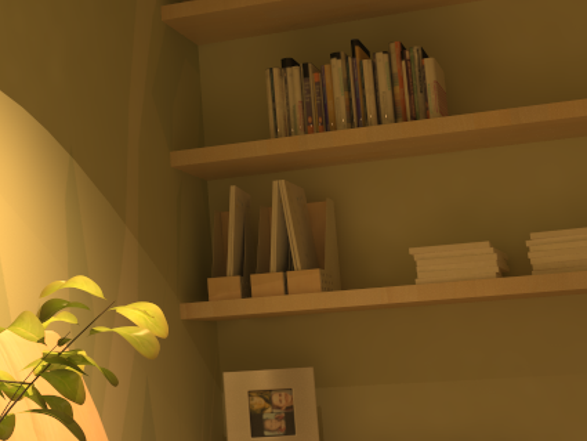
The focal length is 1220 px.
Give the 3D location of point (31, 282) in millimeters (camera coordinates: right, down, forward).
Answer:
(-510, 122, 2354)

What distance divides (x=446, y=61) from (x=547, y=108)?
45 centimetres

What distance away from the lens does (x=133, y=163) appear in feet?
9.68

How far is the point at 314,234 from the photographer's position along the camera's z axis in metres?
3.36

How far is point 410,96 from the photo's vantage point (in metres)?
3.14

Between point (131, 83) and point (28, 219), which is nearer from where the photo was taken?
point (28, 219)

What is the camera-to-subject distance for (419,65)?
3.14 meters

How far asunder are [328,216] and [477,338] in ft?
1.62

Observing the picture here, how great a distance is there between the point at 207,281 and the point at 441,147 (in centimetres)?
70

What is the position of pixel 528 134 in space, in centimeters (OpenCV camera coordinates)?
(58, -22, 316)

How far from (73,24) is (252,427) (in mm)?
1148

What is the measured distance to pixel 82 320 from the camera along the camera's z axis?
101 inches

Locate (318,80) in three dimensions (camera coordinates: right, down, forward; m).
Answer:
(0.06, -0.36, 3.21)

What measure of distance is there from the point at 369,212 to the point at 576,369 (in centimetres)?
66

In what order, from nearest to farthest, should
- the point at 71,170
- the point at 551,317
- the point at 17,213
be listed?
the point at 17,213 → the point at 71,170 → the point at 551,317

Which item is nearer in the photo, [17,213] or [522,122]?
[17,213]

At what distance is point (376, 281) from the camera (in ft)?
11.0

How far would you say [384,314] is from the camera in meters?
3.34

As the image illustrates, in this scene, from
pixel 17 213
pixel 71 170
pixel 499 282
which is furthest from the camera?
pixel 499 282

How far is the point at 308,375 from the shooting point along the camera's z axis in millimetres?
3207

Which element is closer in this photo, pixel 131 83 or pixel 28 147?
pixel 28 147

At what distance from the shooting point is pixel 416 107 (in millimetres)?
3138

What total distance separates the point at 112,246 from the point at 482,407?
3.60 feet
